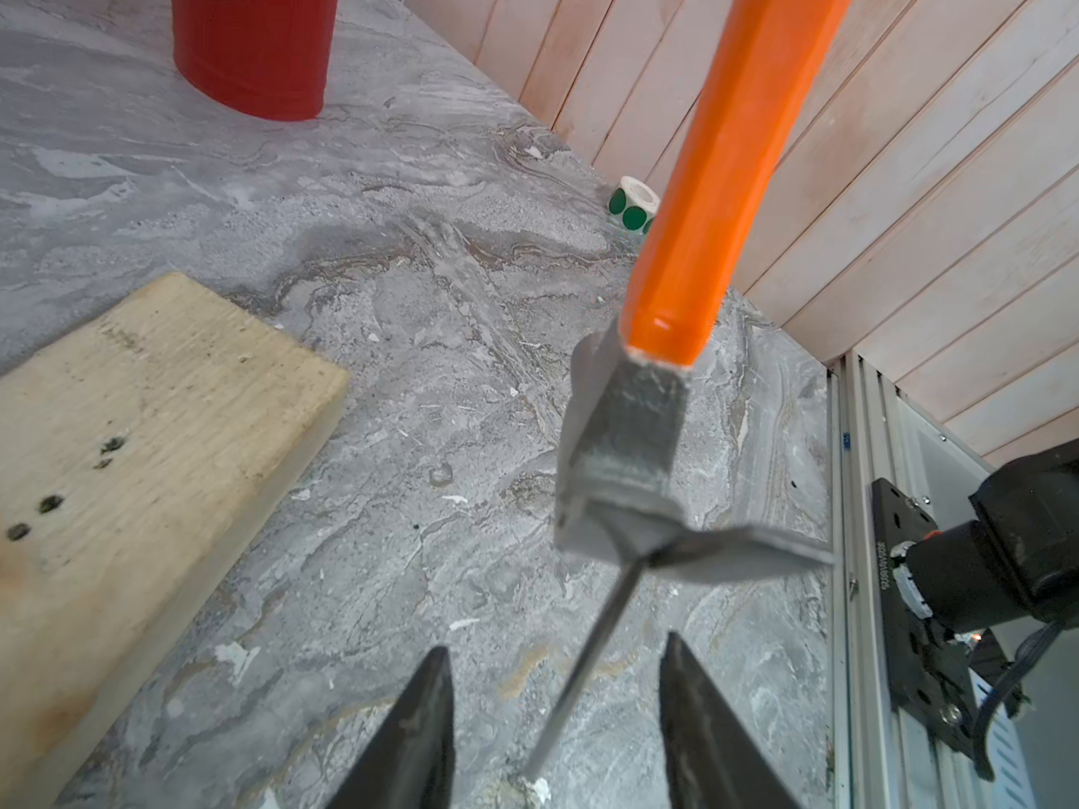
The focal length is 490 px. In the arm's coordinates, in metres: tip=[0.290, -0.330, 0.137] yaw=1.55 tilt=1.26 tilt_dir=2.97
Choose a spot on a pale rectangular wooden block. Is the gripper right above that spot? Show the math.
Pale rectangular wooden block: pixel (33, 629)
Spot straight below the gripper: (408, 756)
Gap right in the picture ≈ -0.107 m
Gap up in the picture ≈ 0.013 m
Picture right, in the arm's axes = (cos(yaw), sin(yaw)) = (cos(1.55), sin(1.55)) = (0.021, 1.000)
Picture up, in the arm's axes = (-sin(yaw), cos(yaw)) = (-1.000, 0.021)
Move = gap right · picture right + gap up · picture up = -0.107 · (0.021, 1.000) + 0.013 · (-1.000, 0.021) = (-0.015, -0.107) m
Goal = tip + move = (0.290, -0.330) + (-0.015, -0.107) = (0.275, -0.437) m
Length of the move = √((-0.015)² + (-0.107)²) = 0.108 m
Lined up (within 0.02 m)? 0.108 ≥ 0.02, so no
